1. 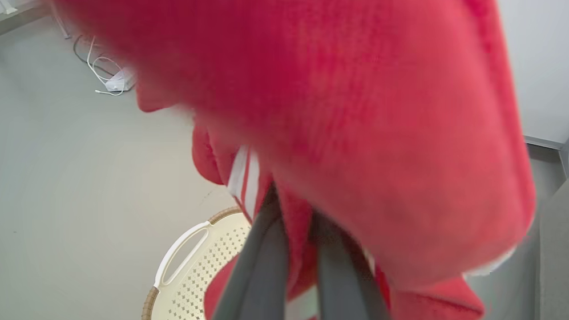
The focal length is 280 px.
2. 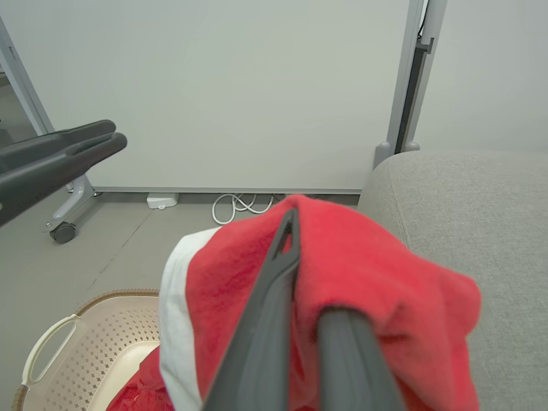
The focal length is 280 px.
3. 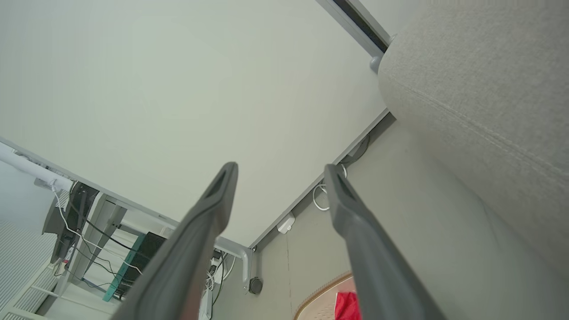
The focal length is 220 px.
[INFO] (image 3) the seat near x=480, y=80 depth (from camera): 8 in
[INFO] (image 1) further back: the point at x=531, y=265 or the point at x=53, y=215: the point at x=53, y=215
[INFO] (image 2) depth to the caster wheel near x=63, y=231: 34 in
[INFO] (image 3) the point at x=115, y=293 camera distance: 55 in
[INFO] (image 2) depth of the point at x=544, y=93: 23 in
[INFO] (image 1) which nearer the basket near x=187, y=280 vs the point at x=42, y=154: the basket near x=187, y=280
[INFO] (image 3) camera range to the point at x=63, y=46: 23 in
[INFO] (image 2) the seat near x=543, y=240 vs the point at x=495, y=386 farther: the seat near x=543, y=240
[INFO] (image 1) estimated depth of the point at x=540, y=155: 25 in
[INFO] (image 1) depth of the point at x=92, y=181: 31 in
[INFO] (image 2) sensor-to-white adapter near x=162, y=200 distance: 38 in
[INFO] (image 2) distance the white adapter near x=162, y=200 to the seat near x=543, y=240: 38 in
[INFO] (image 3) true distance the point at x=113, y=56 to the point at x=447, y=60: 31 in
